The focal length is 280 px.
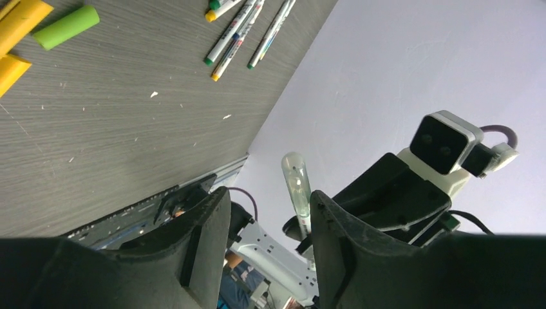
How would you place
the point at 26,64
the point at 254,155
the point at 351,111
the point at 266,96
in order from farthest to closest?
the point at 254,155 > the point at 351,111 > the point at 266,96 > the point at 26,64

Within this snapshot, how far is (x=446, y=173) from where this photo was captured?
23.1 centimetres

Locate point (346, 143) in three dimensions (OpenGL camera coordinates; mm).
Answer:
(208, 37, -791)

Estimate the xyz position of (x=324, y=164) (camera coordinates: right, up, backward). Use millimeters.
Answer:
(153, -24, -820)

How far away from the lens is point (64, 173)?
0.270 metres

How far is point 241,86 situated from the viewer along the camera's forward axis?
1.701 ft

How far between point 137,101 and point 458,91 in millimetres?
736

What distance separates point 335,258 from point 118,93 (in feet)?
0.880

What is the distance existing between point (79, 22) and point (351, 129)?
0.689m

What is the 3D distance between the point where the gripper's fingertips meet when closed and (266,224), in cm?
78.8

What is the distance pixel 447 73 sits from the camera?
69.1 centimetres

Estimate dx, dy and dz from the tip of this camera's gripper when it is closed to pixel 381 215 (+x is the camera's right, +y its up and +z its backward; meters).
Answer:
(0.081, -0.025, -0.051)

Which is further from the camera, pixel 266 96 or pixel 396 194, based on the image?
pixel 266 96

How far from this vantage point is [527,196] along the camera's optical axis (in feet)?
2.295

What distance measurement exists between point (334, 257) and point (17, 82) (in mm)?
232

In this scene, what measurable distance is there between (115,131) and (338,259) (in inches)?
11.67

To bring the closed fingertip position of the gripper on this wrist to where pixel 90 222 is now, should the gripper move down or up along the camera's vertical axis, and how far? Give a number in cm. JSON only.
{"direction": "down", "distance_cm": 6.8}

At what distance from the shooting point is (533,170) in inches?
26.99

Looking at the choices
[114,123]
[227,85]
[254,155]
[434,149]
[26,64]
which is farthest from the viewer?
[254,155]

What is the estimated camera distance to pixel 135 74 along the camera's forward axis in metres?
0.273

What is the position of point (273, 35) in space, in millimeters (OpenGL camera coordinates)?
(1, 208, -475)

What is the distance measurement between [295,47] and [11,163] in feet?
1.844

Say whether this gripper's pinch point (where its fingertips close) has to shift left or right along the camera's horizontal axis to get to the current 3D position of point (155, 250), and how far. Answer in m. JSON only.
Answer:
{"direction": "left", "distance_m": 0.025}

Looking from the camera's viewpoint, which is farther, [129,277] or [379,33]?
[379,33]

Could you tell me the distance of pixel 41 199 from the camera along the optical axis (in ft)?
0.873

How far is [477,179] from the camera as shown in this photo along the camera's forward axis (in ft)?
2.370
